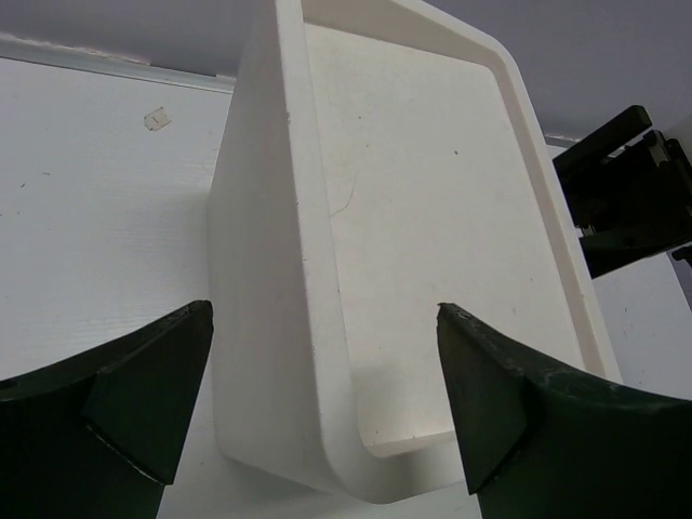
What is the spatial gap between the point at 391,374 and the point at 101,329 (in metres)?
0.294

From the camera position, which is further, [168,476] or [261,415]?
[261,415]

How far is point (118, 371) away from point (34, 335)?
0.339 metres

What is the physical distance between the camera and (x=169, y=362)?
0.113m

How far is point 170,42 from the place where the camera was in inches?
18.94

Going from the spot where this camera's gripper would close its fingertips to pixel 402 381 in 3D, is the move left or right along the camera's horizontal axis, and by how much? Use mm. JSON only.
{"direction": "right", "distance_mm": 35}

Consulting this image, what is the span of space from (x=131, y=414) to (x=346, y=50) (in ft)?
0.787

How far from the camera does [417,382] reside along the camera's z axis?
198 mm

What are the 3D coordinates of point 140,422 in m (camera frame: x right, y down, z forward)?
(-0.046, 0.037, 0.097)

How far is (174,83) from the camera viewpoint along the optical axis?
0.492 metres

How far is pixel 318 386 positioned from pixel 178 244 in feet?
1.061

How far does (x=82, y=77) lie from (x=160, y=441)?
0.478 metres

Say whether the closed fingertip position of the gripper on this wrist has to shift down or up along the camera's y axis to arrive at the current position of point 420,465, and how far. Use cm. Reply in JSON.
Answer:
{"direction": "down", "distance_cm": 5.5}

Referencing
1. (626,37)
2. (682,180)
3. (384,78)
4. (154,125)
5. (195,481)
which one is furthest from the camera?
(626,37)

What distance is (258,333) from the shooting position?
8.79 inches

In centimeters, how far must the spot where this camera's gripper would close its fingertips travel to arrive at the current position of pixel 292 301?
2.5

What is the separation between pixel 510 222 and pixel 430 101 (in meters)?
0.093

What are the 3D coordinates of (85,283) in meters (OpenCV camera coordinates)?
(-0.228, 0.018, 0.381)

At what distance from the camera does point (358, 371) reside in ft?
0.620

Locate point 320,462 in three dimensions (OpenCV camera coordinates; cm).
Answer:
(-0.6, 6.7, 14.3)

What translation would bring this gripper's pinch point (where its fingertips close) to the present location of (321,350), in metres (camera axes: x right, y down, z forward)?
(0.000, 0.014, 0.001)

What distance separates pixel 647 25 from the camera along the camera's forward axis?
53.8cm

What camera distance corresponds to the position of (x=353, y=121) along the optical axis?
24.1 cm

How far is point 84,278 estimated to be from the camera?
382mm

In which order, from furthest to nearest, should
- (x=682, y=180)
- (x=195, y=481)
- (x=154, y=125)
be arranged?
(x=154, y=125) > (x=195, y=481) > (x=682, y=180)

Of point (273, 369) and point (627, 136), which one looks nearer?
point (273, 369)

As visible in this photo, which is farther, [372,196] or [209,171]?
[209,171]
